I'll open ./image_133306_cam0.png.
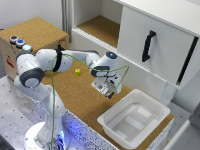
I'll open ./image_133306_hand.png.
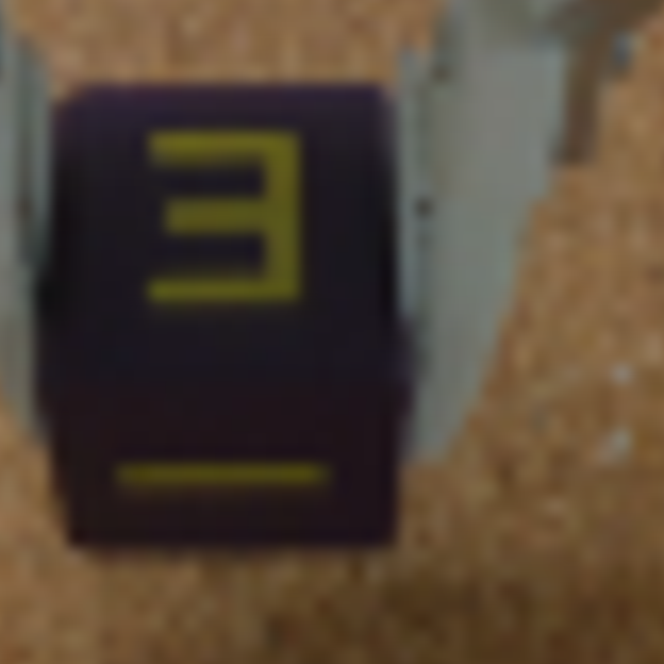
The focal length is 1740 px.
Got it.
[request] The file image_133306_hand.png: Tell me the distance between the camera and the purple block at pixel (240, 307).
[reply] 17.5 cm
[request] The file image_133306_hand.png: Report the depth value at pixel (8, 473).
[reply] 25.9 cm
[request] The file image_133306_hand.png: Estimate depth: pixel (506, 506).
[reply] 25.6 cm
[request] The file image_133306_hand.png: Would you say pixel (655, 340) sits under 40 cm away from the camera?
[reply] yep
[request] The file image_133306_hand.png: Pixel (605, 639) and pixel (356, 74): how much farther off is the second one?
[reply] 6.4 cm
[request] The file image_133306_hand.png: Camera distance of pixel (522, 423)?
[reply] 26.4 cm
